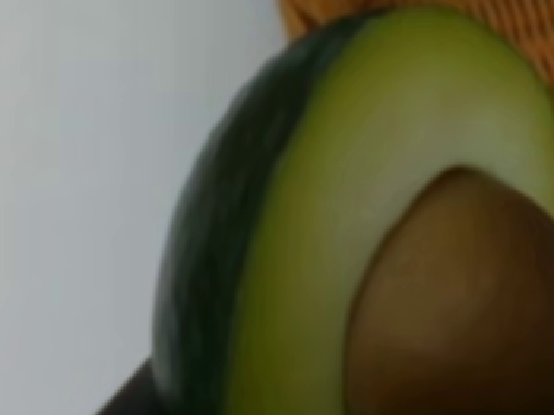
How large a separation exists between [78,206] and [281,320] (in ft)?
0.674

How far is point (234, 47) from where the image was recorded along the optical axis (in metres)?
0.283

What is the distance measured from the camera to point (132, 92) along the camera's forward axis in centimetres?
27.7

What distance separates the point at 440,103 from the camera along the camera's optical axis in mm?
88

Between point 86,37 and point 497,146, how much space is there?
8.02 inches

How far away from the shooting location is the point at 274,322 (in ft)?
0.261

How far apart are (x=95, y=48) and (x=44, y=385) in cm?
10.3

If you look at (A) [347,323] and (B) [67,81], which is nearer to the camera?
(A) [347,323]

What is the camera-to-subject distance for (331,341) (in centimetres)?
8.2

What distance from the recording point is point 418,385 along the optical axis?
0.264 ft

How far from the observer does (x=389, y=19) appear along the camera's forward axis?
0.295 ft

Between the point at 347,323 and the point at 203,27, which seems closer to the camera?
the point at 347,323

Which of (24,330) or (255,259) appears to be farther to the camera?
(24,330)

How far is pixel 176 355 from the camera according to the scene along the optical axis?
0.085 meters

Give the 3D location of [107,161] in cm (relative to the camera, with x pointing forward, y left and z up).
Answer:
(27.7, 5.2, 1.4)

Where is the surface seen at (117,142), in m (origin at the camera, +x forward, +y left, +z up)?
(0.277, 0.049, 0.020)

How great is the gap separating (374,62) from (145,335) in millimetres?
209

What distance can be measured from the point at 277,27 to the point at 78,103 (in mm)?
67

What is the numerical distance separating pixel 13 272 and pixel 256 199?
207mm

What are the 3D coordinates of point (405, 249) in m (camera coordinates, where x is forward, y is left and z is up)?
(0.083, -0.012, -0.004)

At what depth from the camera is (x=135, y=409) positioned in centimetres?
9.7
